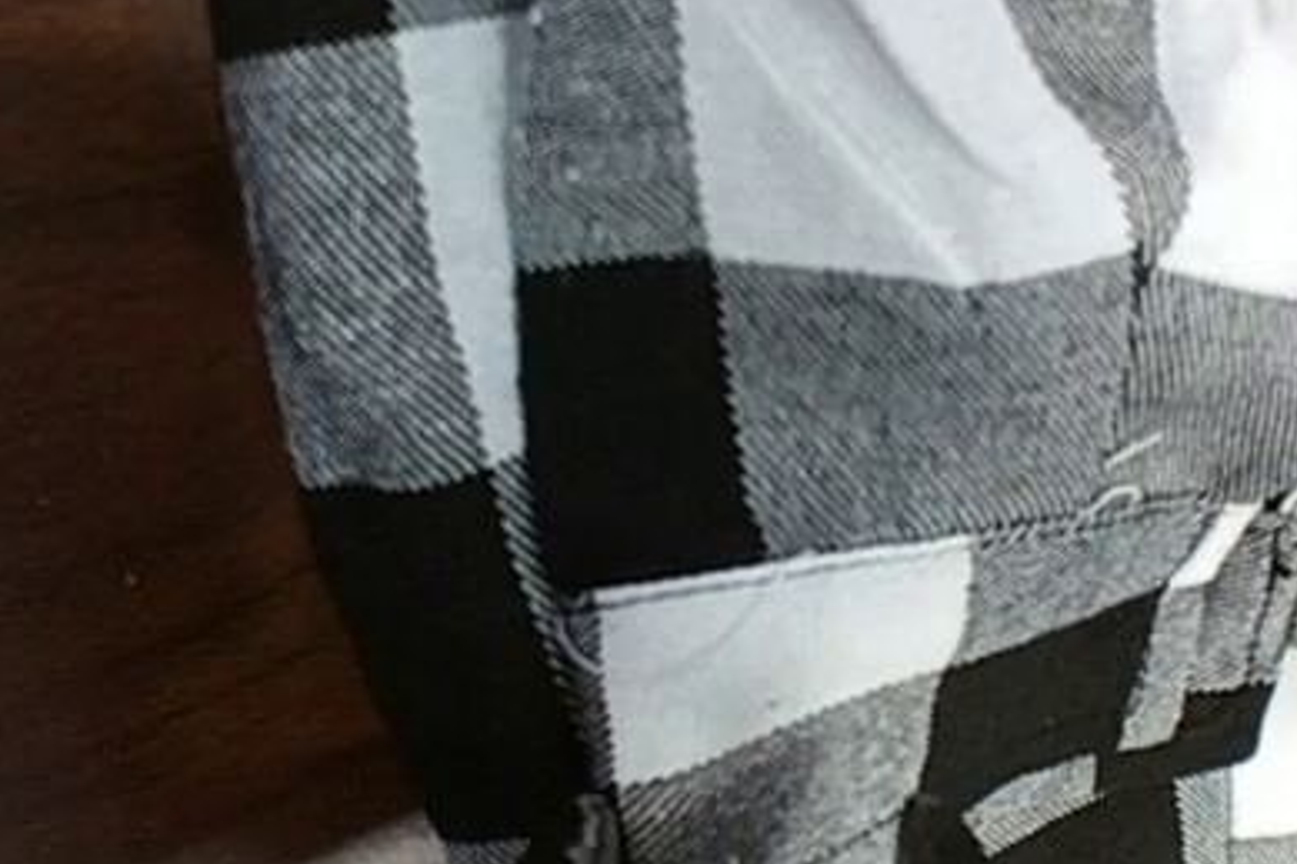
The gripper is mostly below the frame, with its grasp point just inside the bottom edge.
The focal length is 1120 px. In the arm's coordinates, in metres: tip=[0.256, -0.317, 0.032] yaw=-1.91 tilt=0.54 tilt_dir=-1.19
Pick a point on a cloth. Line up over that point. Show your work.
Cloth: at (941, 91)
Where the gripper would land: (736, 824)
Offset right in the image ~ 0.014 m
Offset up in the image ~ 0.068 m
Image right, in the arm's axes = (cos(yaw), sin(yaw)) = (cos(-1.91), sin(-1.91)) = (-0.333, -0.943)
Image up, in the arm's axes = (-sin(yaw), cos(yaw)) = (0.943, -0.333)
Move = offset right * image right + offset up * image up = 0.014 * (-0.333, -0.943) + 0.068 * (0.943, -0.333) = (0.059, -0.036) m
Goal = tip + move = (0.256, -0.317) + (0.059, -0.036) = (0.315, -0.353) m
Distance to move = sqrt(0.059**2 + (-0.036)**2) = 0.069 m
Lined up before the move (within 0.02 m)? 0.069 >= 0.02, so no
